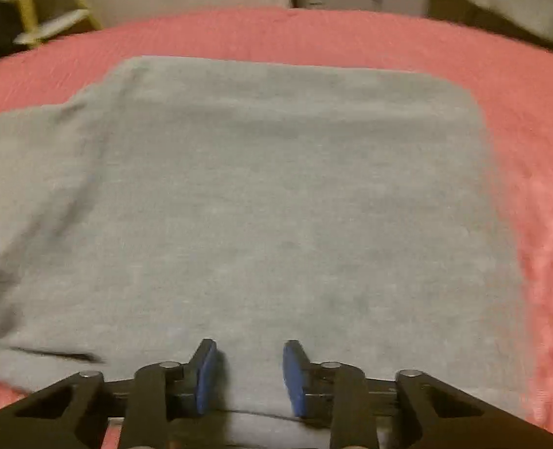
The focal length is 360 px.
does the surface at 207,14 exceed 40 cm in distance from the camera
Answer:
Yes.
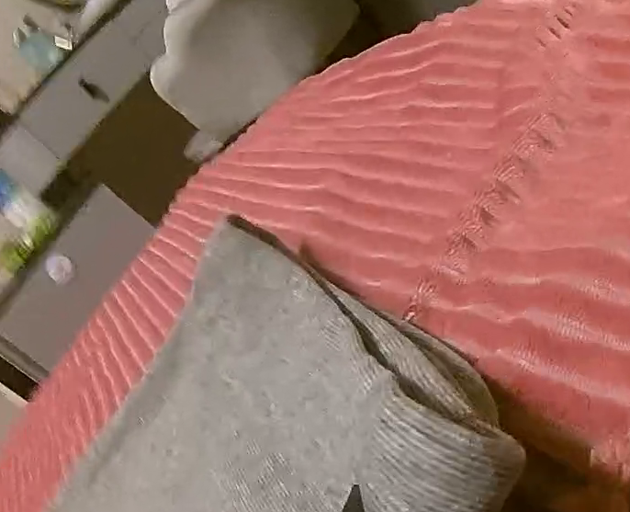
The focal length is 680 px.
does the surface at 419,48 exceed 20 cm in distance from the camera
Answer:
Yes.
